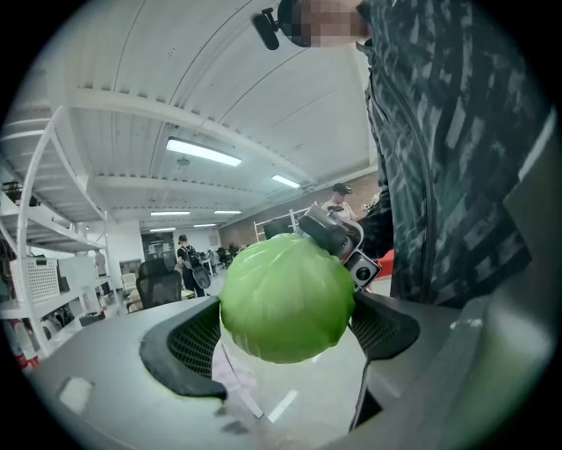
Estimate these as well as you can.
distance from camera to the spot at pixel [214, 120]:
142.9 cm.
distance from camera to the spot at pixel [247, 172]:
312.7 cm.
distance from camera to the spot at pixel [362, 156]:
308.9 cm.
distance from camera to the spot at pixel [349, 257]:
14.7 cm.
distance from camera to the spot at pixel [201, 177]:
277.0 cm.
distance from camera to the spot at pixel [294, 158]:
289.5 cm.
